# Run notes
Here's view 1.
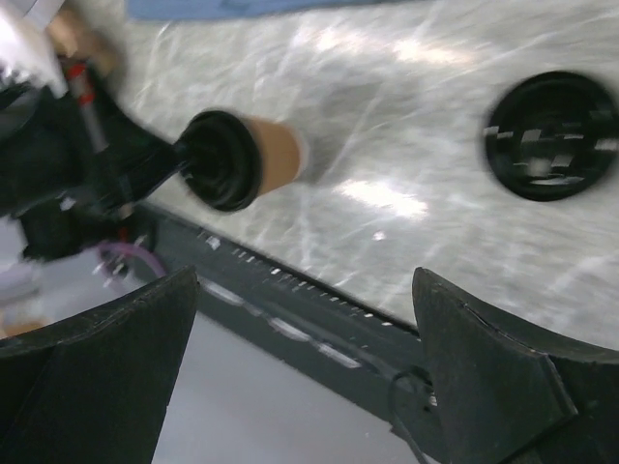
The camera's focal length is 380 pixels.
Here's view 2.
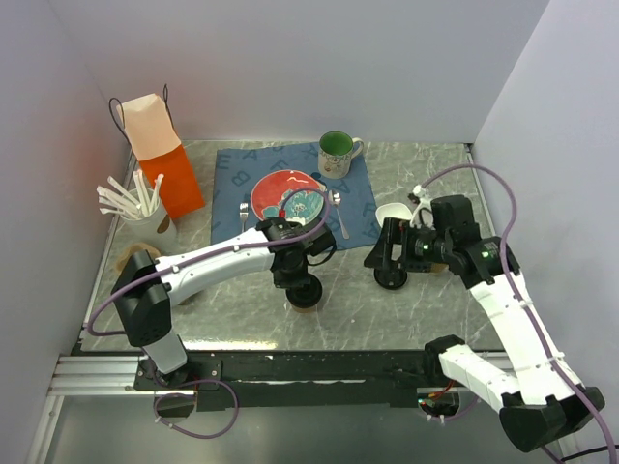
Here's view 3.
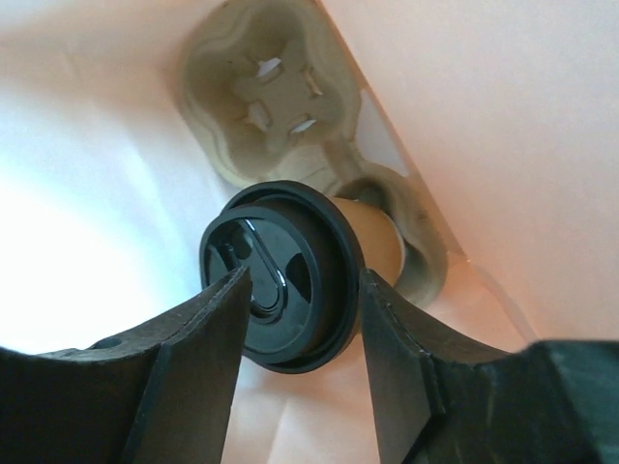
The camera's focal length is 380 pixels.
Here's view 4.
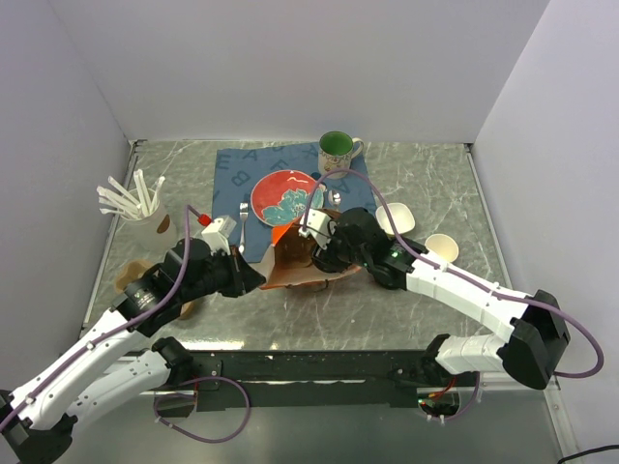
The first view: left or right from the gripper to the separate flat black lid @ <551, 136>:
Right.
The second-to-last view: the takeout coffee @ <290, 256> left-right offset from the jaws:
Left 0.3 in.
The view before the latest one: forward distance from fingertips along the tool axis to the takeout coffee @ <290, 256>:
1.0 in.
